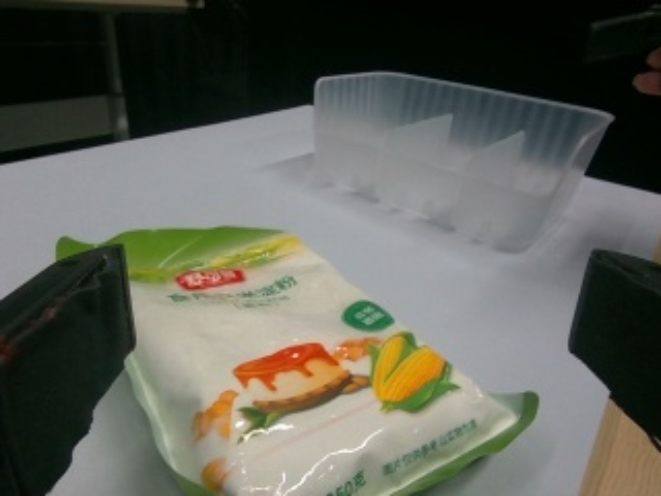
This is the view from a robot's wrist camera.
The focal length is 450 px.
Please report the distance between the lens and the pouch at <306, 362>. (in cm) Roughly is fine. Just the number. If something is missing from the image, reply "not visible".

18

